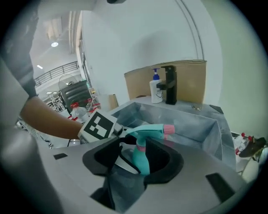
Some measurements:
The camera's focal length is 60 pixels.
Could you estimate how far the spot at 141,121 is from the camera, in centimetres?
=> Somewhere near 42.2 centimetres.
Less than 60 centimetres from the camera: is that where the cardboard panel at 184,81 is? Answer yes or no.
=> Yes
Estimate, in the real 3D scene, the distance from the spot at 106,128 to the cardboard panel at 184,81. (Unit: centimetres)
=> Approximately 40.0 centimetres.
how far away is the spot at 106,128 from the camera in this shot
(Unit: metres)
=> It's 0.136 metres away.
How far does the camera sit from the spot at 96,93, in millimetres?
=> That's 1859 millimetres.
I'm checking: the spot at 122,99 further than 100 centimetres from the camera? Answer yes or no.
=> No
